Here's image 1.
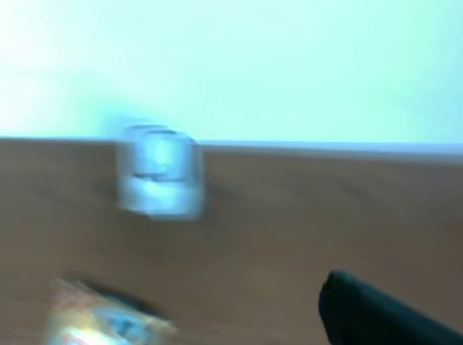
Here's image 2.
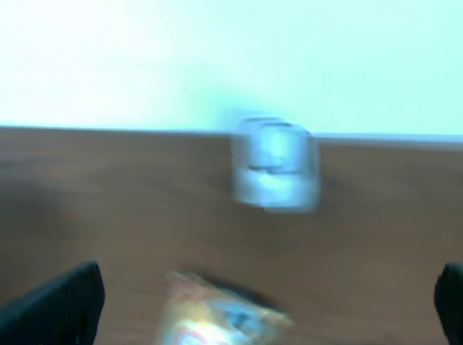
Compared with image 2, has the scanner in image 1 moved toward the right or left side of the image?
left
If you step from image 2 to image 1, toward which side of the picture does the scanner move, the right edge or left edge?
left edge
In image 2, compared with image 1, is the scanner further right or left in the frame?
right
